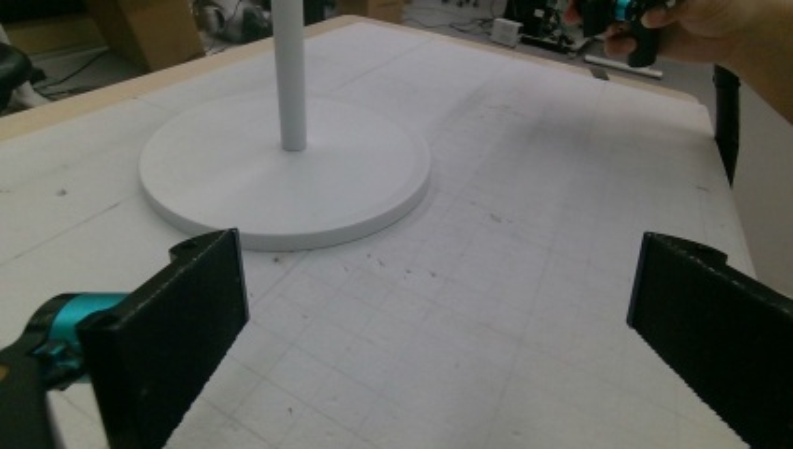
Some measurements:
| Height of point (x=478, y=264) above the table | 0 millimeters |
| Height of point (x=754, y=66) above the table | 85 millimeters |
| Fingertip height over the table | 89 millimeters |
